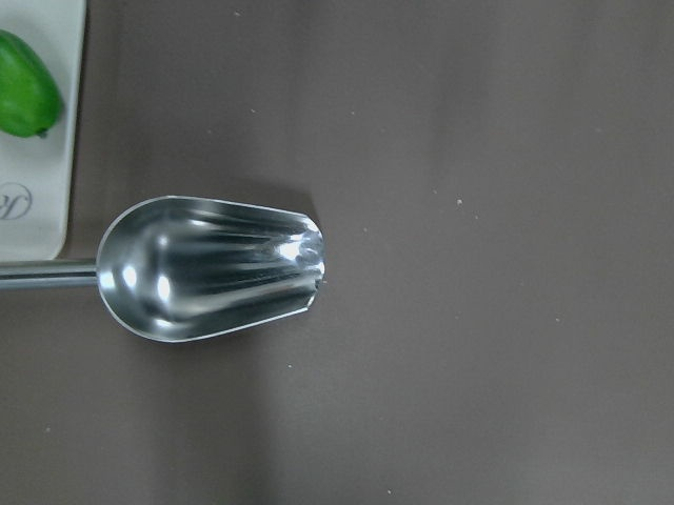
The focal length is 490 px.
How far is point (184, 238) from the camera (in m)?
0.326
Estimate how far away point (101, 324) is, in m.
0.364
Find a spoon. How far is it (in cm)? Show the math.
Position in the image: (185, 268)
Opposite edges: (162, 197), (162, 341)
Apparent size = 341 - 197 = 144 px
Actual size: about 9.9 cm
Depth = focal length * actual size / apparent size = 490 * 9.9 / 144 = 33.7 cm
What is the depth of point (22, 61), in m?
0.294
